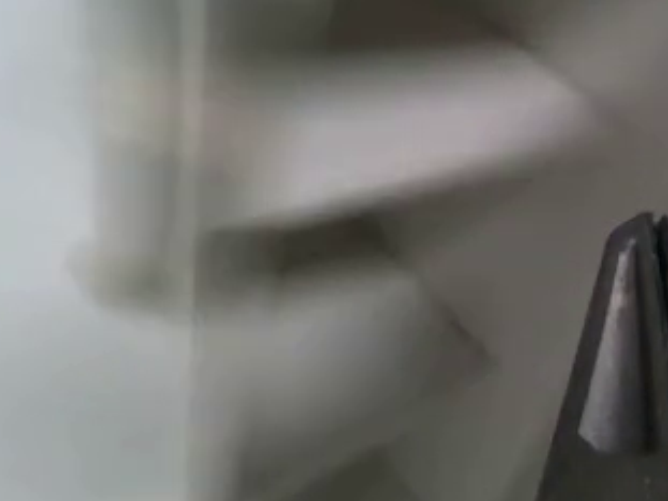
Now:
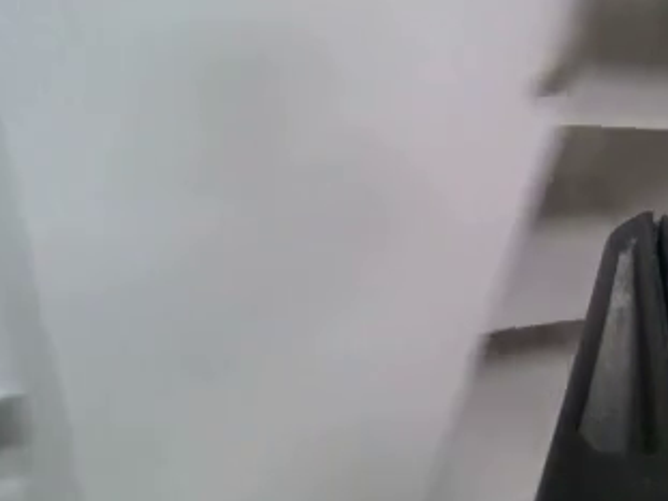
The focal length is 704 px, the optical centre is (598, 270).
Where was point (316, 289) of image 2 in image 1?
out of view
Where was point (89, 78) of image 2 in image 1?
out of view
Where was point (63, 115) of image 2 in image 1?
out of view
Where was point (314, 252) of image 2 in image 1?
out of view
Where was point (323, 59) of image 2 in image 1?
out of view
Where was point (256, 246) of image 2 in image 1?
out of view
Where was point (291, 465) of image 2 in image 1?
out of view
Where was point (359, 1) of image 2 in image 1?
out of view
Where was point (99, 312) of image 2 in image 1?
out of view
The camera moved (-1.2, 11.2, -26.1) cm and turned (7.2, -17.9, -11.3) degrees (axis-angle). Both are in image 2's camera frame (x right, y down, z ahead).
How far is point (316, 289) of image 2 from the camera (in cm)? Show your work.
In image 1: out of view, so can't triangulate
Depth ≈ 38.5 cm
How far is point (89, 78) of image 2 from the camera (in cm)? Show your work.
In image 1: out of view, so can't triangulate
Depth ≈ 26.4 cm
